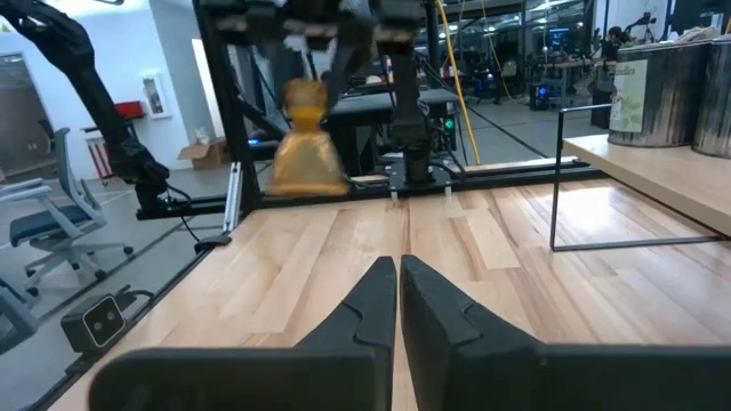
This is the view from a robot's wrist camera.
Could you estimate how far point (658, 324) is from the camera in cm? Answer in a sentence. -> The camera sees point (658, 324) at a depth of 33.5 cm.
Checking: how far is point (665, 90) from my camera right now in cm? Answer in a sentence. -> The range from the camera to point (665, 90) is 33.1 cm.
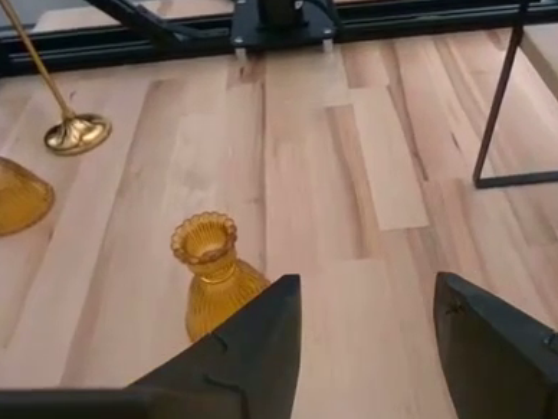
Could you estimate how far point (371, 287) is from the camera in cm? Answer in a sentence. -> The camera sees point (371, 287) at a depth of 34.1 cm.
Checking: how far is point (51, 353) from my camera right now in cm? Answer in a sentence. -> The range from the camera to point (51, 353) is 34.3 cm.
